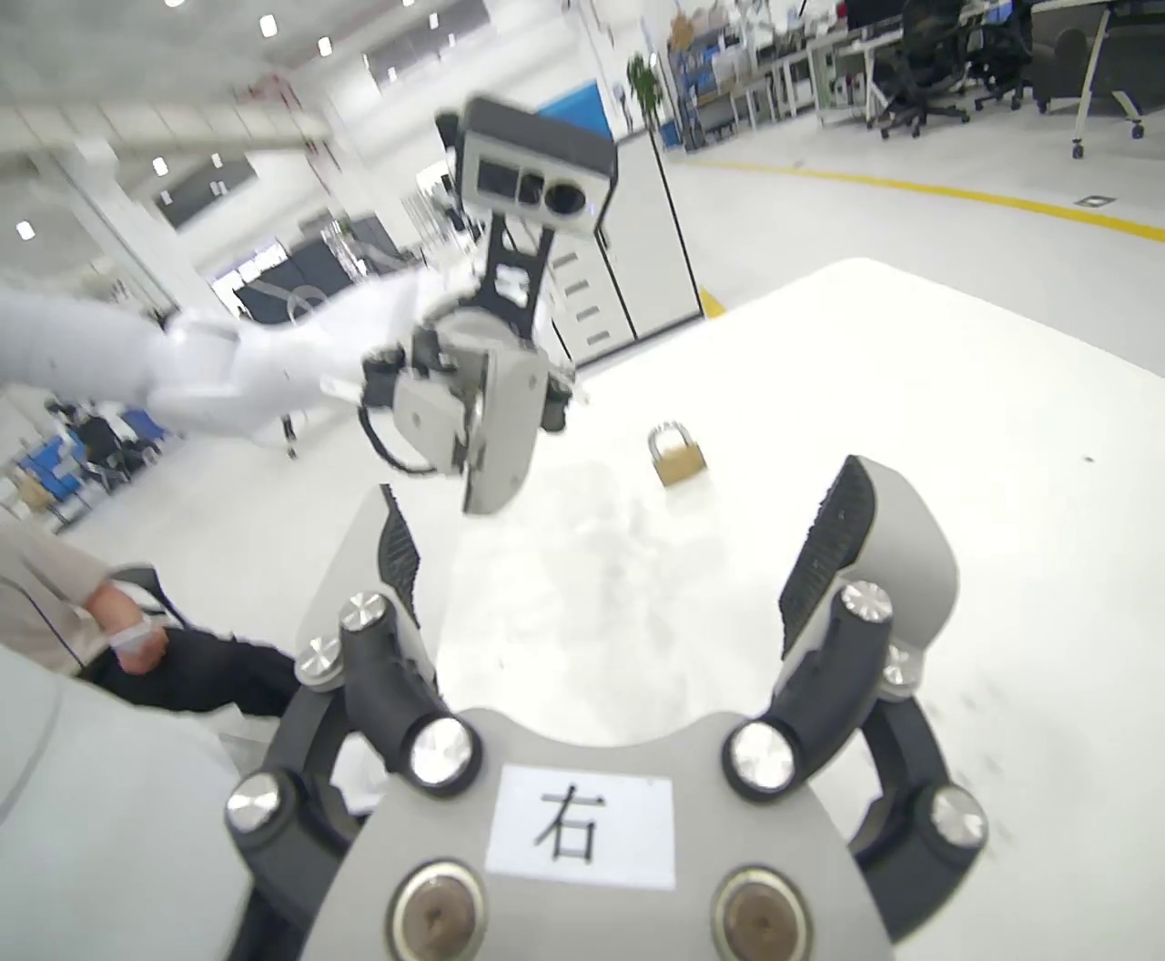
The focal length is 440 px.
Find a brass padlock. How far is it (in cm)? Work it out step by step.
Location: (681, 461)
Opposite edges: (653, 462), (693, 442)
Size in pixels = sqrt((693 - 653)^2 + (462 - 442)^2) = 45 px
True size ≈ 3.9 cm
Distance from the camera = focal length * true size / size in pixels = 440 * 3.9 / 45 = 38.1 cm
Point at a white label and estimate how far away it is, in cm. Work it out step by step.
Location: (560, 825)
Opposite edges: (493, 819), (674, 835)
Size in pixels = sqrt((674 - 493)^2 + (835 - 819)^2) = 182 px
True size ≈ 2.2 cm
Distance from the camera = focal length * true size / size in pixels = 440 * 2.2 / 182 = 5.3 cm
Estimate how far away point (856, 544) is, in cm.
7.9
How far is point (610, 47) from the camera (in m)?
4.661
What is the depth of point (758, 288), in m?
2.203
